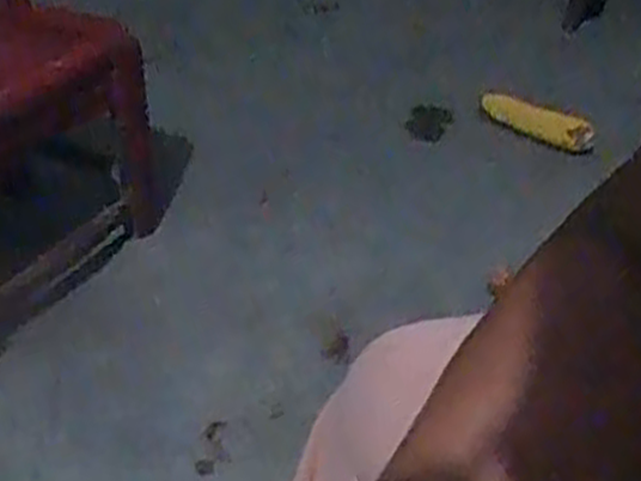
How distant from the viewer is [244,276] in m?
1.216

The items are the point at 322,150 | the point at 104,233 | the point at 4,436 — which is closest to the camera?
the point at 4,436

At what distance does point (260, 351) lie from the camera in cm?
117.0

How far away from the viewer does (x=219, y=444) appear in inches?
38.70

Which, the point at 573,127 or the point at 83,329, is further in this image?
the point at 573,127

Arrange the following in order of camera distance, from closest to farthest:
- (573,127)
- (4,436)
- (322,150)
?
(4,436) → (322,150) → (573,127)

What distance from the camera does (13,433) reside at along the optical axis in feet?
3.584

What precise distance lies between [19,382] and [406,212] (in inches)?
25.92

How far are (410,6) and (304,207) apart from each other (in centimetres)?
36.3

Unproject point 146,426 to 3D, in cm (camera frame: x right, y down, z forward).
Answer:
(-19.9, 21.2, 103.4)

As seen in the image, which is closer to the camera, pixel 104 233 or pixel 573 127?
pixel 104 233

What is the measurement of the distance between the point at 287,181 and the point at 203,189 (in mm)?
138

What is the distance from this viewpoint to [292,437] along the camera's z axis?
98.9cm

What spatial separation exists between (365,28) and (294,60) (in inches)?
4.86

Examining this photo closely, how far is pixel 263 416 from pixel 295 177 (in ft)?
1.489

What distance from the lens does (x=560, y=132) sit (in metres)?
1.568

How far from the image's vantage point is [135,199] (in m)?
1.321

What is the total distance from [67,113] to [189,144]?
1.377ft

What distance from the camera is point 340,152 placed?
1356 millimetres

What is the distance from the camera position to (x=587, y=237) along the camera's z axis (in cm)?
35.4

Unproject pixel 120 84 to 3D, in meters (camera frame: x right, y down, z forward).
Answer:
(-0.248, -0.193, 1.125)

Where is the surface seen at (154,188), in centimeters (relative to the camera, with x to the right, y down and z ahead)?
(-24.6, -7.7, 135.4)
